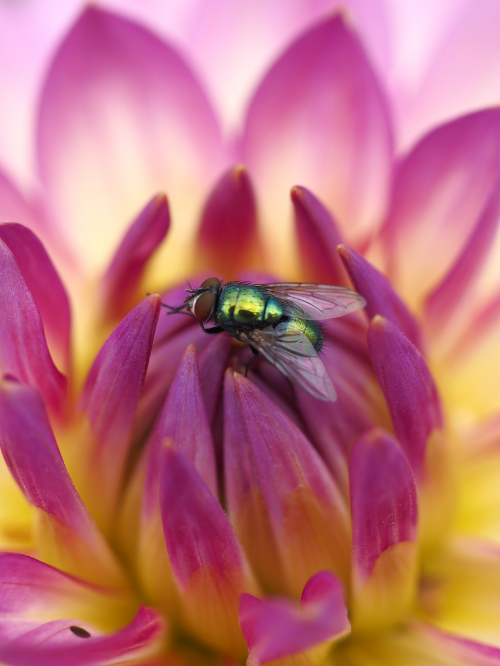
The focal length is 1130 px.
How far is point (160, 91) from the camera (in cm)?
7.6
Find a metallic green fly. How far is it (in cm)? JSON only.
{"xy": [275, 324], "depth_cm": 6.8}
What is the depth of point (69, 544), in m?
0.061
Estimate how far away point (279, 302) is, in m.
0.068
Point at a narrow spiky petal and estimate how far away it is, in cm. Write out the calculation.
Position in the image: (189, 442)
Edges: (150, 598), (192, 344)
Apparent size = sqrt((192 - 150)^2 + (598 - 344)^2) = 257 px
True size: about 1.4 cm
Depth = focal length * true size / apparent size = 1130 * 1.4 / 257 = 6.2 cm
